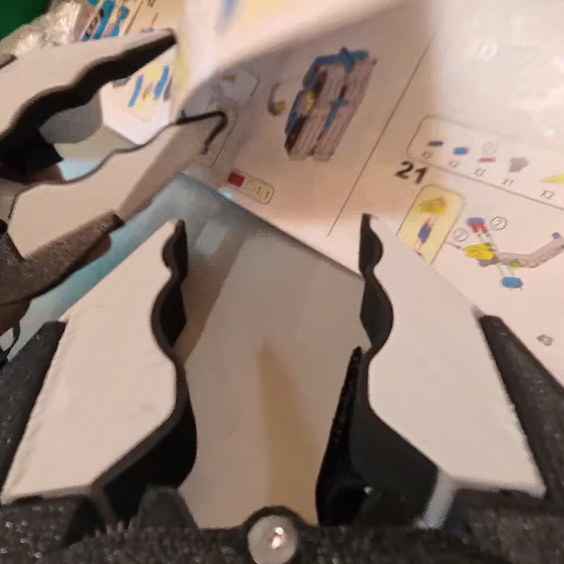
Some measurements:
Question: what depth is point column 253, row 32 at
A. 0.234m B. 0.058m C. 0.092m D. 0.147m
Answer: D

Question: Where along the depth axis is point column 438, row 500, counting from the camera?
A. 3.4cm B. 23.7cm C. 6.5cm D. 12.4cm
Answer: C

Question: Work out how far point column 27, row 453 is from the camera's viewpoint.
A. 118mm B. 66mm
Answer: B

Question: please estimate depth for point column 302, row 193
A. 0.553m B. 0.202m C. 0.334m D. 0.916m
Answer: B

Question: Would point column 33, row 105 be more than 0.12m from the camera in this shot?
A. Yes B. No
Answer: A

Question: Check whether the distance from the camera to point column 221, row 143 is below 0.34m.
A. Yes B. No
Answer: A

